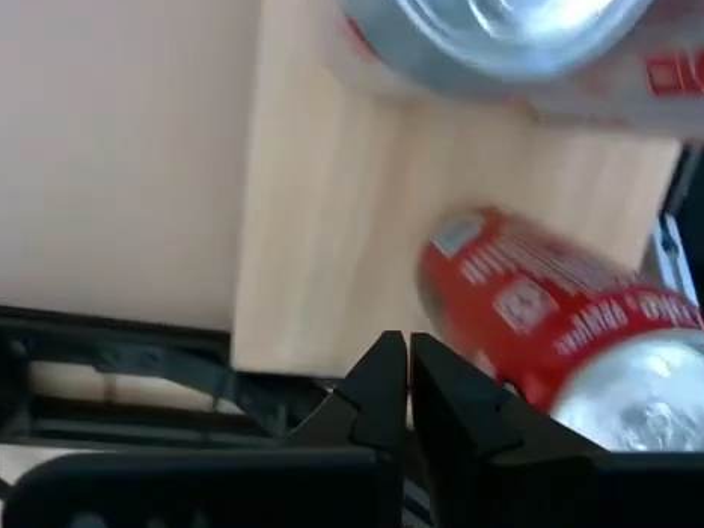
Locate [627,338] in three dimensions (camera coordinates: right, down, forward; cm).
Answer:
(7.7, 2.1, 13.5)

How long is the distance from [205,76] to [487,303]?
0.182m

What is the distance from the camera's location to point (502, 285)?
0.575ft

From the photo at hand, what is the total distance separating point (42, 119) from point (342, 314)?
0.178 meters

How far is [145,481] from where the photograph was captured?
0.117 feet

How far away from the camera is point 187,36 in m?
0.244

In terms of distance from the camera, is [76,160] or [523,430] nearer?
[523,430]

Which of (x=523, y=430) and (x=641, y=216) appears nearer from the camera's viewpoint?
(x=523, y=430)

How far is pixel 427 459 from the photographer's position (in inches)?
3.43

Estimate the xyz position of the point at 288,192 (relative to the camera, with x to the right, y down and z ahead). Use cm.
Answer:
(-3.0, -3.3, 23.0)

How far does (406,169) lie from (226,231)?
0.356 feet

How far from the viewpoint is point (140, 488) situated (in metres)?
0.036

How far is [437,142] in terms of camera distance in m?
0.231

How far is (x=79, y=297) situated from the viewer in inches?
10.73

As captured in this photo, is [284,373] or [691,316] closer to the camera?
[691,316]

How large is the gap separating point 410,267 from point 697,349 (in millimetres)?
134

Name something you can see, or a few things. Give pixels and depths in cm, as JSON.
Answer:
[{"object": "red can", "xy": [572, 328], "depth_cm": 14.2}]

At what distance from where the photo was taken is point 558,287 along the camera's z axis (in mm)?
159
